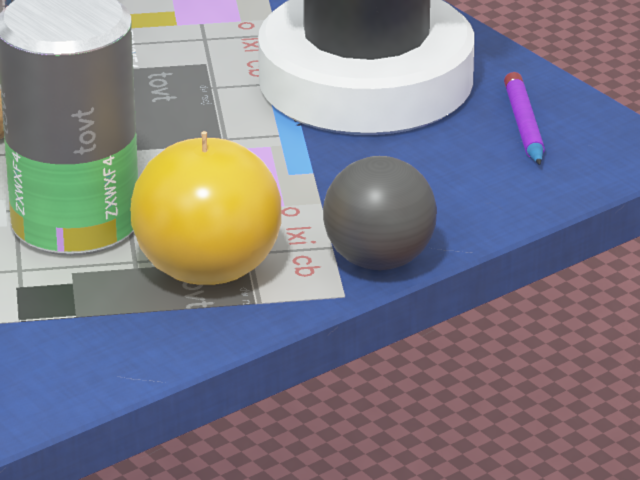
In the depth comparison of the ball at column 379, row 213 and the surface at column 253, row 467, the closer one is the ball at column 379, row 213.
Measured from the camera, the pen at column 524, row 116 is 1.44 m away.
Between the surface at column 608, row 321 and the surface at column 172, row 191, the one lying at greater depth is the surface at column 608, row 321.
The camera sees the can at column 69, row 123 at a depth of 1.29 m.
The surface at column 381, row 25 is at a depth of 1.43 m.
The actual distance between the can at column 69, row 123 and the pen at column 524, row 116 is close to 0.27 m.
